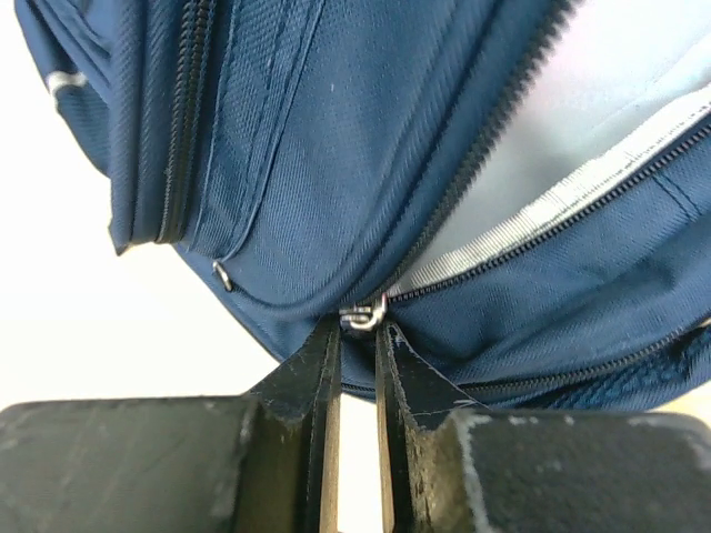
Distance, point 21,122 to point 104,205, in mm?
Roughly 133 mm.
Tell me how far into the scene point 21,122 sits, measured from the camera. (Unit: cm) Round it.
37 cm from the camera.
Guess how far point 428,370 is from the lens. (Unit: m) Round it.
Its depth is about 0.09 m.
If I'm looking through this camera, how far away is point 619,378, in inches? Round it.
Around 6 in.
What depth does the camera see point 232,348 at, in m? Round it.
Close to 0.28 m.
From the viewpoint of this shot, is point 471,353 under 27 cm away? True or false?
true
